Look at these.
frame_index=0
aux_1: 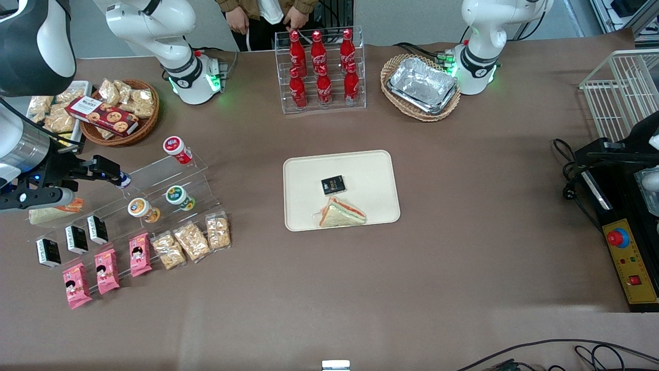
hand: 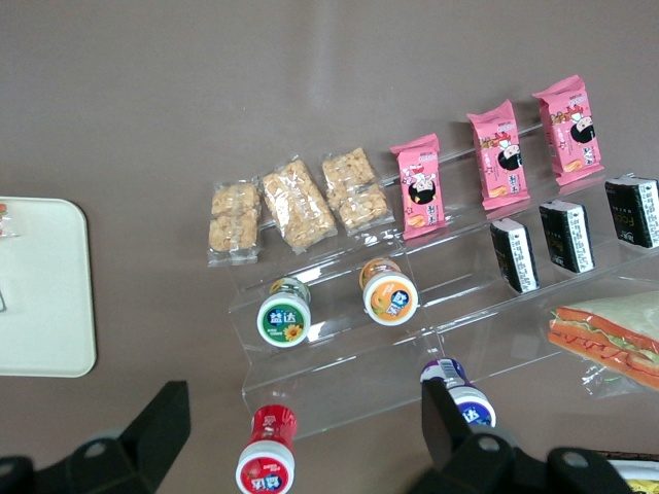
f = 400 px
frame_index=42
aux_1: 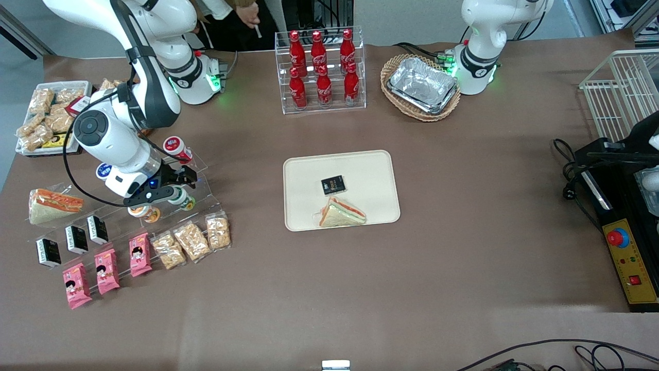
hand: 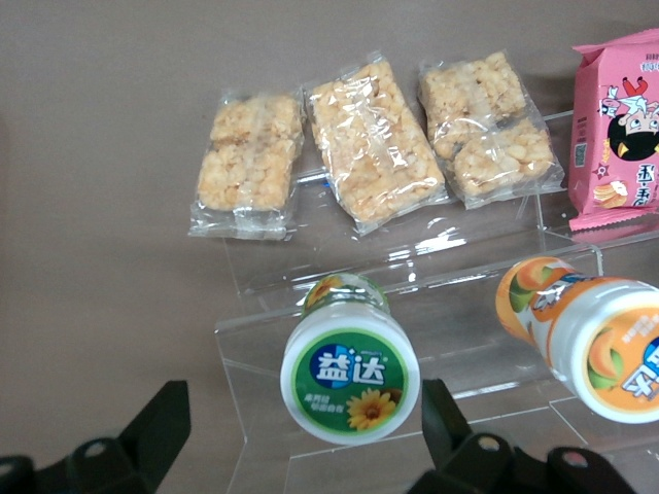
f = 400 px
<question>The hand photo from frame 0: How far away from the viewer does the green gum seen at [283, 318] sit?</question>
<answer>Around 40.8 cm.</answer>
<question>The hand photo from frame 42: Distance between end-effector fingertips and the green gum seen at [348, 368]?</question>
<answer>I'd put it at 1.7 cm.</answer>
